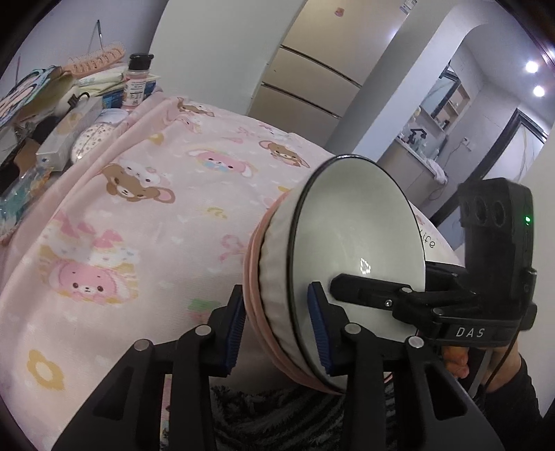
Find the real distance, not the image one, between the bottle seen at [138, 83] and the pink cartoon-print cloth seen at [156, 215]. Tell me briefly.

Looks like 0.254 metres.

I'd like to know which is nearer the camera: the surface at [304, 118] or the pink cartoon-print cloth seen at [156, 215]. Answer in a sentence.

I'd say the pink cartoon-print cloth seen at [156, 215].

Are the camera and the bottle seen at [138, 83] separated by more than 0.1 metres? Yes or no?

Yes

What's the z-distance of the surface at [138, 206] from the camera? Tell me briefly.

About 0.155 metres from the camera.

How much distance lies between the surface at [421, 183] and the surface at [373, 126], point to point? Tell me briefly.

Just about 0.830 metres.

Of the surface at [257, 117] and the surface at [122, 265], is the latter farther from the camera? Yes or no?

No

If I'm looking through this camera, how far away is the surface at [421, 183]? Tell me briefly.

Estimated at 1.610 metres.

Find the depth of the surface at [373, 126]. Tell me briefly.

Estimated at 1.224 metres.

